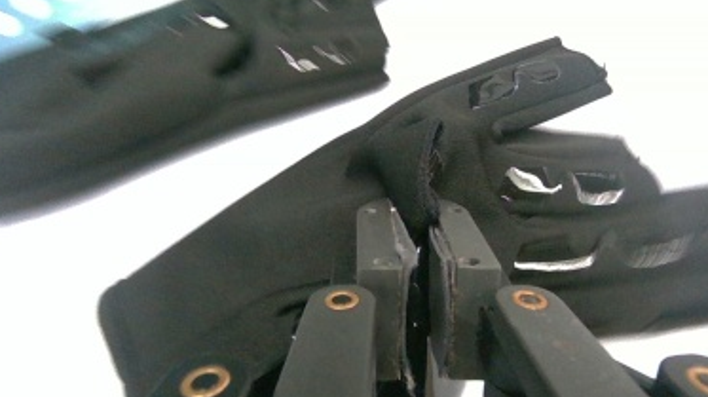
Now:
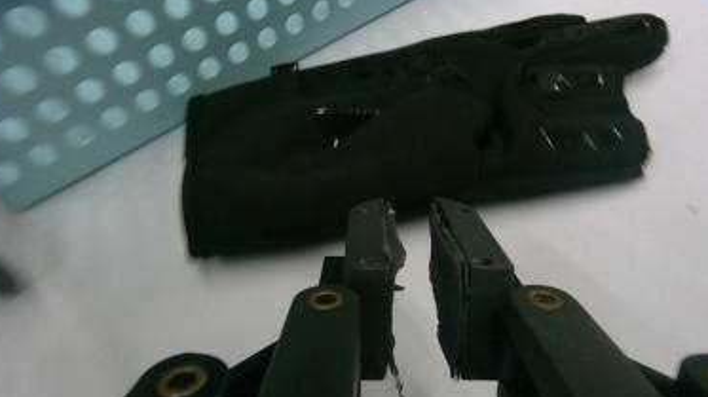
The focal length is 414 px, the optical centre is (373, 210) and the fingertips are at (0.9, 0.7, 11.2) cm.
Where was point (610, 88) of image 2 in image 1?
[357, 0]
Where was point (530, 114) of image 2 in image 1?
[273, 38]
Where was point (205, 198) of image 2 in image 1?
out of view
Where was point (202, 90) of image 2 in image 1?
out of view
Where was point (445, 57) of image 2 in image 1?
out of view
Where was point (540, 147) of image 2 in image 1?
[279, 66]
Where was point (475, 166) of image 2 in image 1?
[215, 94]
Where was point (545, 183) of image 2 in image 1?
[292, 101]
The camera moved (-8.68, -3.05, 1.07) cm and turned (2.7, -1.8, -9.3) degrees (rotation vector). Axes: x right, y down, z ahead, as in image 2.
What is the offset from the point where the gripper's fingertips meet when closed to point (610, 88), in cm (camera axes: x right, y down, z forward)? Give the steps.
Match in image 1: (357, 0)
Lens distortion: small
With the camera's turn undone = (357, 0) rotated by (-2.7, 1.8, 9.3) degrees = (402, 25)
Shift in x = 402 - 610 = -208 px
Pixels from centre = 402 - 373 = 29 px
Depth = (focal length * move right - pixels from centre * move ahead) / shift = (414 * (-8.68) - 29 * 1.07) / (-208) = (-3593.52 - 31.03) / (-208) = -3624.55 / (-208) = 17.4 cm
Right of the camera ~ 10.1 cm
Down from the camera ~ -5.2 cm
Offset = (right, down, depth) - fingertips = (10.1, -5.2, 17.4) - (0.9, 0.7, 11.2) = (9.2, -5.9, 6.2) cm
Between the fingers? no
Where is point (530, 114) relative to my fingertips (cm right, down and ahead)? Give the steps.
Match in image 1: (273, 38)
Lens distortion: small
With the camera's turn undone = (273, 38) rotated by (-2.7, 1.8, 9.3) degrees = (315, 49)
Shift in x = 315 - 530 = -215 px
Pixels from centre = 315 - 373 = -58 px
Depth = (focal length * move right - pixels from centre * move ahead) / shift = (414 * (-8.68) - (-58) * 1.07) / (-215) = (-3593.52 - (-62.06)) / (-215) = -3531.46 / (-215) = 16.4 cm
Right of the camera = (x - centre x) * depth / focal length = (530 - 373) * 16.4 / 414 = 6.2 cm
Down from the camera = (y - centre y) * depth / focal length = (114 - 210) * 16.4 / 414 = -3.8 cm
Offset = (right, down, depth) - fingertips = (6.2, -3.8, 16.4) - (0.9, 0.7, 11.2) = (5.3, -4.5, 5.2) cm
Between the fingers? no
